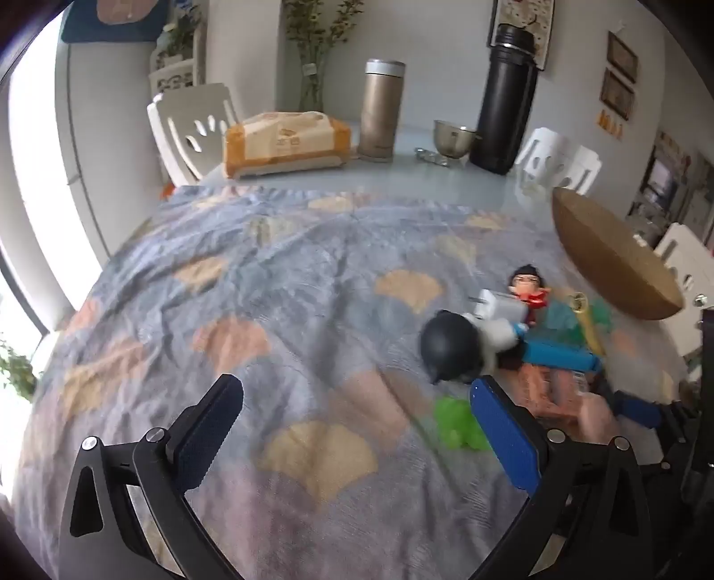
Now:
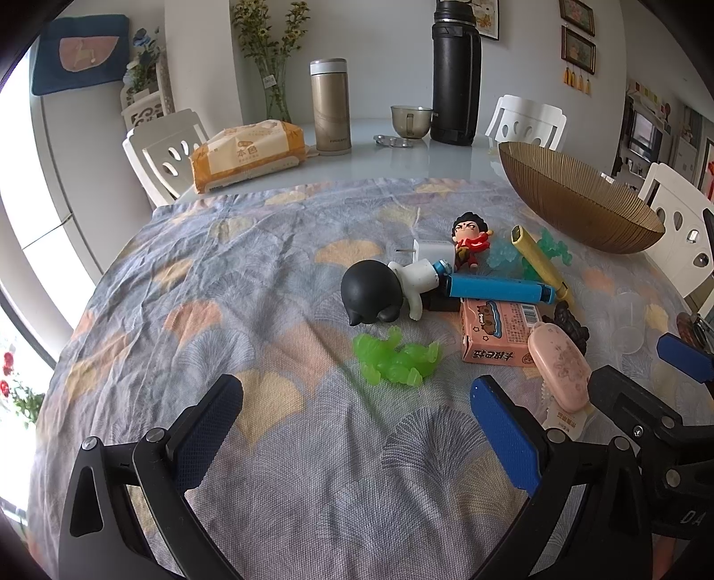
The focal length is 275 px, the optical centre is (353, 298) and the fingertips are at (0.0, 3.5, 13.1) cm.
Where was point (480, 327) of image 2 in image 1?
[545, 394]
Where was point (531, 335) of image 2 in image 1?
[584, 406]
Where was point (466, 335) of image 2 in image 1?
[534, 402]
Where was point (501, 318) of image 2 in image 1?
[561, 386]
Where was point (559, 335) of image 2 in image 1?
[604, 408]
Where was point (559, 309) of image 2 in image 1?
[600, 378]
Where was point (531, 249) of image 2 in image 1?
[587, 318]
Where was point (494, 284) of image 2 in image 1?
[563, 356]
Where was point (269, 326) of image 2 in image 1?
[331, 369]
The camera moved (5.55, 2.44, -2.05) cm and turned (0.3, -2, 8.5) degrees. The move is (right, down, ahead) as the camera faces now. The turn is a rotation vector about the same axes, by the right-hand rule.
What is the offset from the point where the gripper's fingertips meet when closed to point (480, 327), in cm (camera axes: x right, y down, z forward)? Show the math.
Match in image 1: (545, 394)
Lens distortion: too large to triangulate
Estimated depth ≈ 14.7 cm
Right of the camera ≈ 7.3 cm
Down from the camera ≈ 1.7 cm
From the fingertips = (right, down, depth) - fingertips = (7.3, 1.7, 14.7) - (0.0, 3.5, 13.1) = (7.3, -1.8, 1.6) cm
Between the fingers? no
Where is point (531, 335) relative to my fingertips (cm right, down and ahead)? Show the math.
Match in image 1: (584, 406)
Lens distortion: too large to triangulate
Estimated depth ≈ 13.1 cm
Right of the camera ≈ 10.1 cm
Down from the camera ≈ 2.1 cm
From the fingertips = (right, down, depth) - fingertips = (10.1, 2.1, 13.1) - (0.0, 3.5, 13.1) = (10.1, -1.4, 0.0) cm
Between the fingers? no
